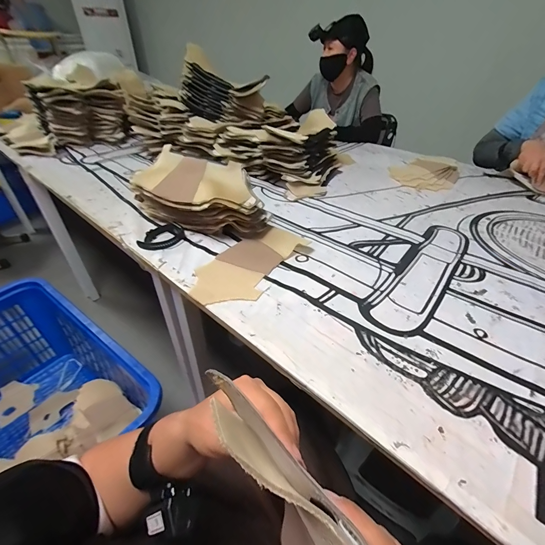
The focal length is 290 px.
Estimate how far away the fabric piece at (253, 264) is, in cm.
59.5
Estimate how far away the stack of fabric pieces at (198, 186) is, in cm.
69.5
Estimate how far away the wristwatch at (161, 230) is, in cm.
65.7
